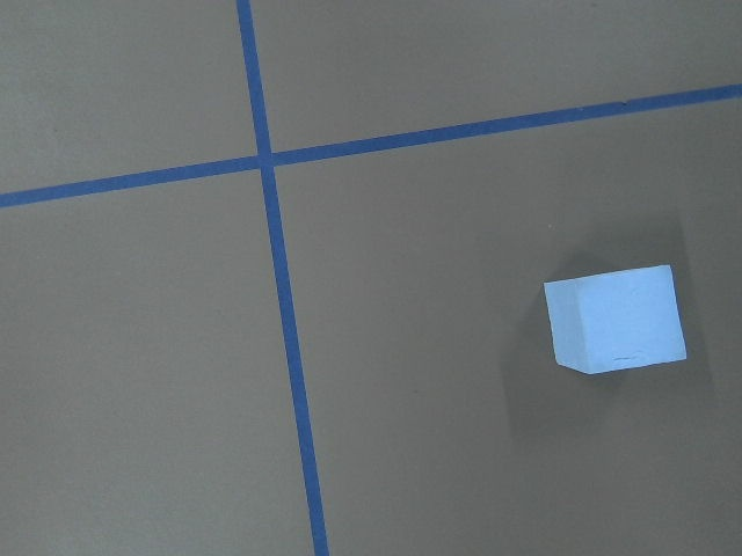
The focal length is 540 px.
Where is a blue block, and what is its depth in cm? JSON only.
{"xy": [615, 319], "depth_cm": 32.9}
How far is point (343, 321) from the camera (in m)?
0.392
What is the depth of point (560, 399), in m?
0.389
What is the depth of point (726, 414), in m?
0.388
